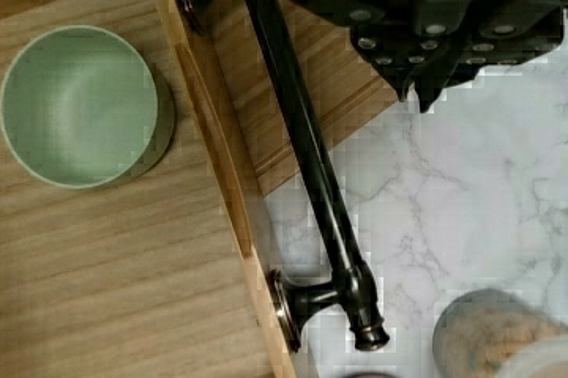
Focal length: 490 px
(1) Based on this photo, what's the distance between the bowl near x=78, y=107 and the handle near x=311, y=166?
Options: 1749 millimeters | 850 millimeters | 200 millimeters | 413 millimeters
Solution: 200 millimeters
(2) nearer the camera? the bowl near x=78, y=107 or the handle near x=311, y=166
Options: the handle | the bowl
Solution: the handle
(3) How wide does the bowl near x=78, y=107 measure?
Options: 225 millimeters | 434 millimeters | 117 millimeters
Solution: 117 millimeters
